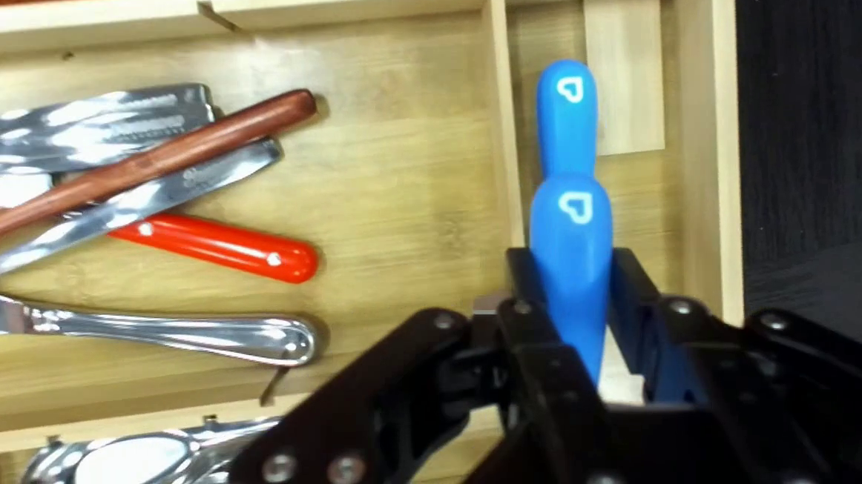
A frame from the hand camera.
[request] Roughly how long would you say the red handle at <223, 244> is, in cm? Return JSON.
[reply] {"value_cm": 7.7}
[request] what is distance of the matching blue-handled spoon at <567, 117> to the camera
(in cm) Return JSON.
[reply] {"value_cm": 20.0}
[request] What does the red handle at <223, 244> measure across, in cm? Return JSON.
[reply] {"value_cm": 1.7}
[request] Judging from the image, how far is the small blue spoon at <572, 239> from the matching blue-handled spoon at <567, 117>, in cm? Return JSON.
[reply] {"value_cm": 5.7}
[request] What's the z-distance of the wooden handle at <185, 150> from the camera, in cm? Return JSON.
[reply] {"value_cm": 21.5}
